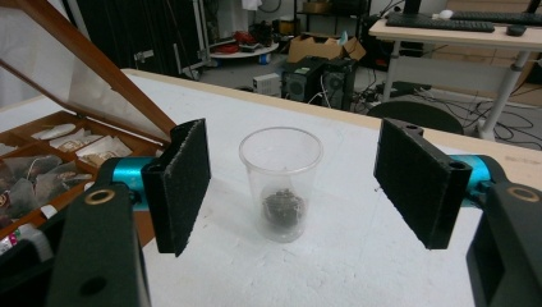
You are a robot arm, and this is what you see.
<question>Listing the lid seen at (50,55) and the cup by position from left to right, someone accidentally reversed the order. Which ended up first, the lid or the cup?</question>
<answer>The cup.</answer>
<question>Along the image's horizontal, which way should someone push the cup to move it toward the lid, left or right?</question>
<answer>Left.</answer>
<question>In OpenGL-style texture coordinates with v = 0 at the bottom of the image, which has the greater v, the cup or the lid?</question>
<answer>The lid.</answer>
